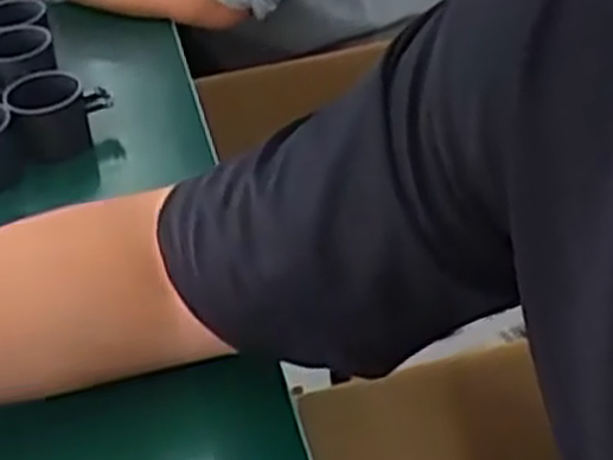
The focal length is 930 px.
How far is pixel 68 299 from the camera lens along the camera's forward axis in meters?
0.450

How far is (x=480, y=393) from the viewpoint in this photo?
0.568 m

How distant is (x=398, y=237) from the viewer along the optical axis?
0.349 meters

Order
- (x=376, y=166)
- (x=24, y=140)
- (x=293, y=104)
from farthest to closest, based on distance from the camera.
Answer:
1. (x=293, y=104)
2. (x=24, y=140)
3. (x=376, y=166)

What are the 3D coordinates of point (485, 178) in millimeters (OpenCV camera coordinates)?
(60, -17, 313)

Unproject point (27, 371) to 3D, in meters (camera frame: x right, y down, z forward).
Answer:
(-0.136, 0.069, 0.453)

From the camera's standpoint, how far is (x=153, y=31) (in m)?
0.799

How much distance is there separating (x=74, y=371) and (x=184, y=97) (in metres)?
0.331

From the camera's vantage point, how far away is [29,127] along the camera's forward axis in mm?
638

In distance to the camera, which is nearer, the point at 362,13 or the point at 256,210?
the point at 256,210

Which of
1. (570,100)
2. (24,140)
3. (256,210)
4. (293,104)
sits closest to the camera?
(570,100)

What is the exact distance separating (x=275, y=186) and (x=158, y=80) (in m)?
0.383

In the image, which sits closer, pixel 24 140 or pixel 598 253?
pixel 598 253

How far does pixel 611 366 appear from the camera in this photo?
300 millimetres

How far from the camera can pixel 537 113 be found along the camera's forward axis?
0.286 meters

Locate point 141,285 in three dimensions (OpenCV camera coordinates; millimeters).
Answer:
(-82, 27, 462)

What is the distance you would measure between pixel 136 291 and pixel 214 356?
0.060 m

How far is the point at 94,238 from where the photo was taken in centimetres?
45.7

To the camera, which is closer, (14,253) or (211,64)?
(14,253)

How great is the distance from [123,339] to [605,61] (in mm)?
287

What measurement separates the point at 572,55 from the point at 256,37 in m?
0.686

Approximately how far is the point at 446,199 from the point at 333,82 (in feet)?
1.917

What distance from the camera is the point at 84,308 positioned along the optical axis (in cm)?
45.4
